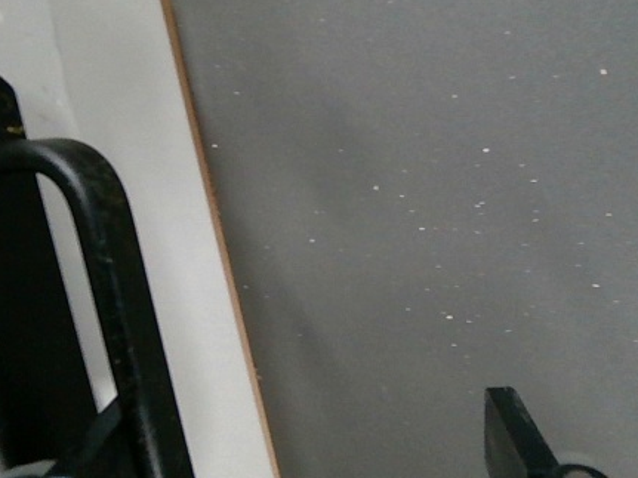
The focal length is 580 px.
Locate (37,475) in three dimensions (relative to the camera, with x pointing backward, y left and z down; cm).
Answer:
(-11.7, 5.5, 4.6)

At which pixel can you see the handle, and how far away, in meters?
[102, 293], 0.122 meters

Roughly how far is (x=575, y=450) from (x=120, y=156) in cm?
24.8

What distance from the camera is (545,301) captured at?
0.264 metres

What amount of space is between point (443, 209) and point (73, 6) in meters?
0.174

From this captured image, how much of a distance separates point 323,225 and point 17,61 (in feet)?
0.528

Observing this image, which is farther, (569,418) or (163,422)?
(569,418)

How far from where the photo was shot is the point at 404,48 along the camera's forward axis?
0.257 meters

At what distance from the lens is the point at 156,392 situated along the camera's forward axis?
13.0 cm

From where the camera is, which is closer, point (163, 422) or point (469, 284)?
point (163, 422)

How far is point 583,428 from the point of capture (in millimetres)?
272

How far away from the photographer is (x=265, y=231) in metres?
0.295

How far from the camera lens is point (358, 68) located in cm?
26.4

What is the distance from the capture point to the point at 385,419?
0.300 m

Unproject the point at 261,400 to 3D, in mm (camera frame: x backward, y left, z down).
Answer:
(-316, 31, 87)

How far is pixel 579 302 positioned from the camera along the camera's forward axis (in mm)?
260

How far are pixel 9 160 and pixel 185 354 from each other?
14.0 centimetres

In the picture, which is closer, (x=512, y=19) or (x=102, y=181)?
(x=102, y=181)
